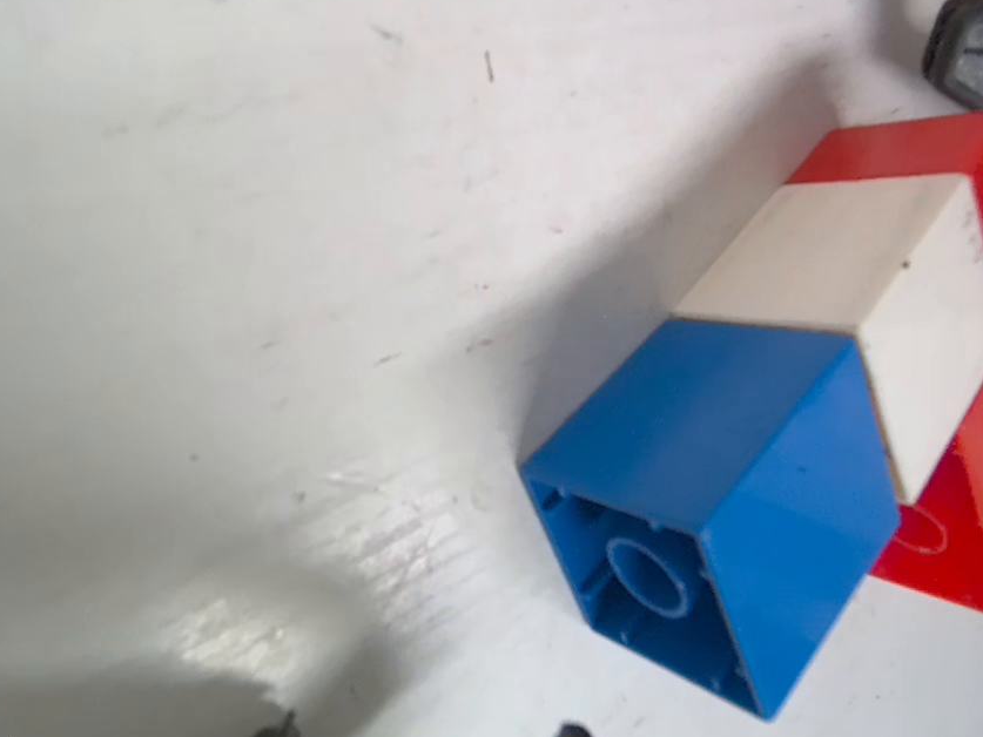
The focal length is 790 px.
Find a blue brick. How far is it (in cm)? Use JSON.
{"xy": [709, 485], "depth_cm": 9.6}
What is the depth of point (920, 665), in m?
0.197
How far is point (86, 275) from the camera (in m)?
0.080
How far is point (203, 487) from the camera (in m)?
0.089
